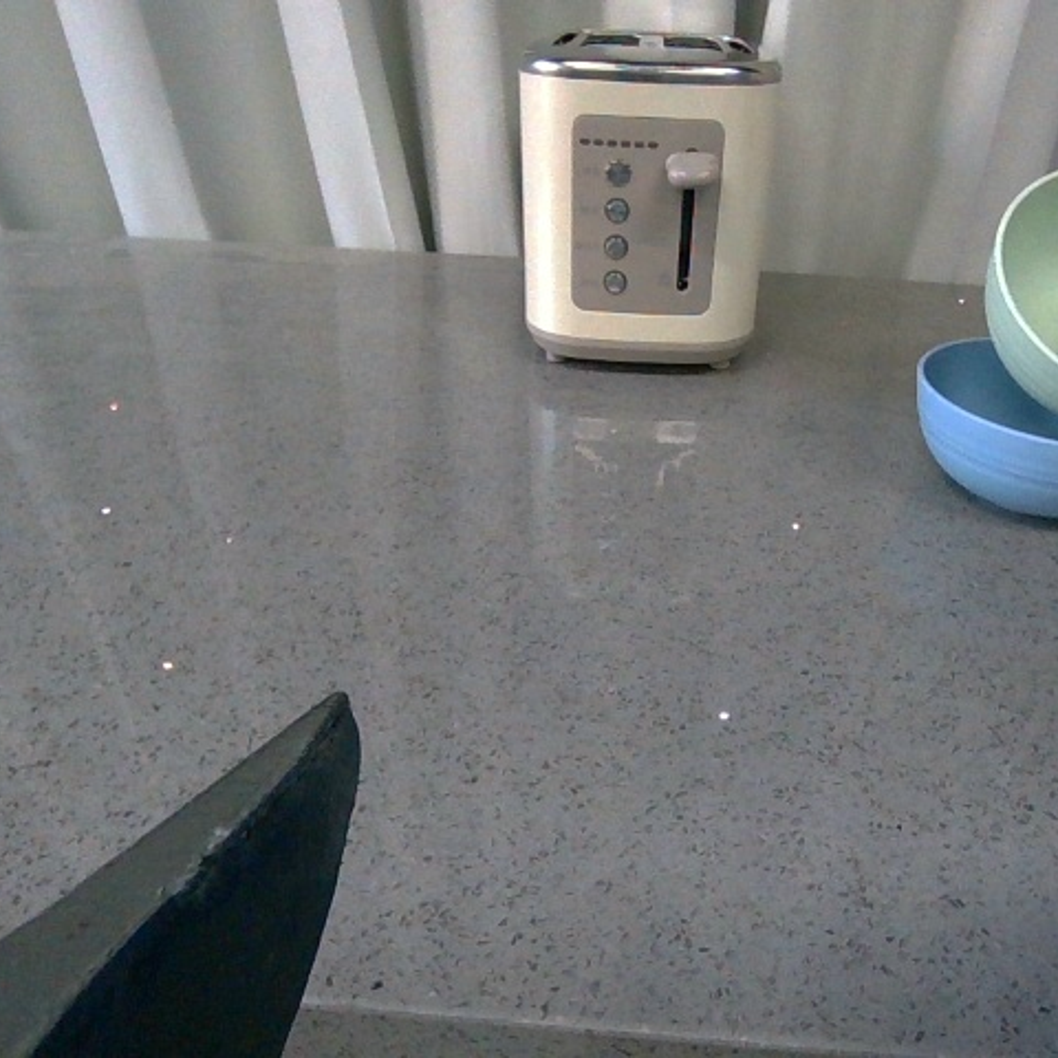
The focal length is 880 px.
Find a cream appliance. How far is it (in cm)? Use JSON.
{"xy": [646, 126], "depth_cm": 48.3}
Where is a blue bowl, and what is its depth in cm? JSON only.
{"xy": [1023, 457], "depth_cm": 38.8}
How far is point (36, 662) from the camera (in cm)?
32.1
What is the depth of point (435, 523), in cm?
41.1
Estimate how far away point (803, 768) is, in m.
0.291
